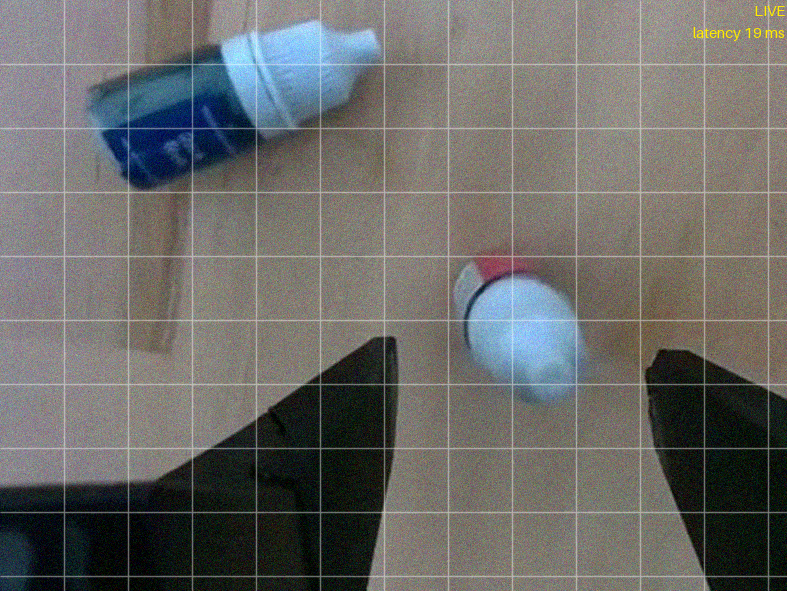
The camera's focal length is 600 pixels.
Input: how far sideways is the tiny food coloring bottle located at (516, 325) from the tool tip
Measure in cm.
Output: left by 0.4 cm
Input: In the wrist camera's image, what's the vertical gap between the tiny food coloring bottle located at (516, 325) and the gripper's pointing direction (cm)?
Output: up by 1.4 cm
